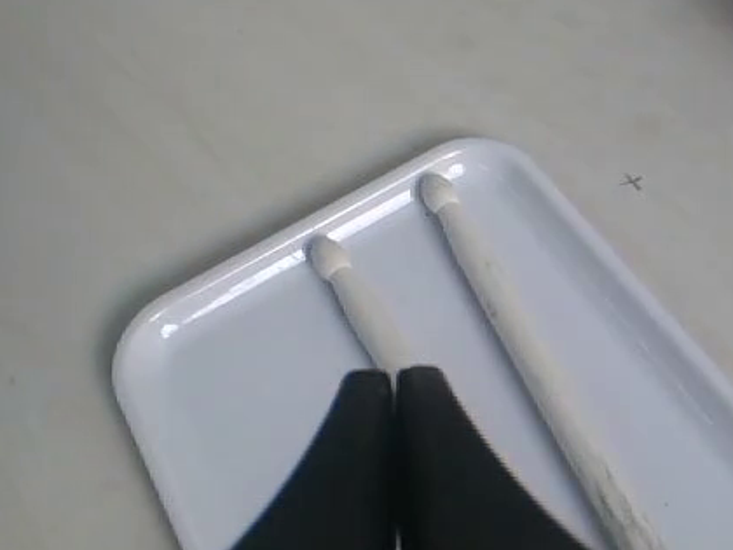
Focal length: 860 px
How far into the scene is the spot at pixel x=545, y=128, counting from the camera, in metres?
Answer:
0.393 m
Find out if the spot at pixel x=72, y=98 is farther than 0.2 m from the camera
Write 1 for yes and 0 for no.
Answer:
1
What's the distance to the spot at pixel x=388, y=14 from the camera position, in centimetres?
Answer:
43.4 cm
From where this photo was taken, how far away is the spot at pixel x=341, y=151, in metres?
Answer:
0.397 m
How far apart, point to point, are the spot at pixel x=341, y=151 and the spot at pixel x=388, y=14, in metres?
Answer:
0.088 m
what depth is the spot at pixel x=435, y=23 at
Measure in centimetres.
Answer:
42.9 cm
